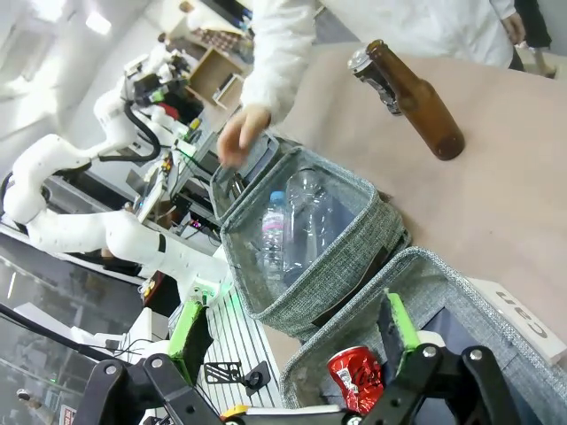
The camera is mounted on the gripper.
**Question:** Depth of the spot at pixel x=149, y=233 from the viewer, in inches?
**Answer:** 36.5 inches

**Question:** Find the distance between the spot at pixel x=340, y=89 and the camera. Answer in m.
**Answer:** 0.756 metres

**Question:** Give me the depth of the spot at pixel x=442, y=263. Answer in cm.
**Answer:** 25.9 centimetres

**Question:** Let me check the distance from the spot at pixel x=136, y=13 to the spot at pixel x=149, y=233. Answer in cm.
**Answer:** 396.2 centimetres

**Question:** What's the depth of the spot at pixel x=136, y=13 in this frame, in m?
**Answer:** 3.317 metres

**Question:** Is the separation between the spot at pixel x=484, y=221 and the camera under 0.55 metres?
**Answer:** Yes

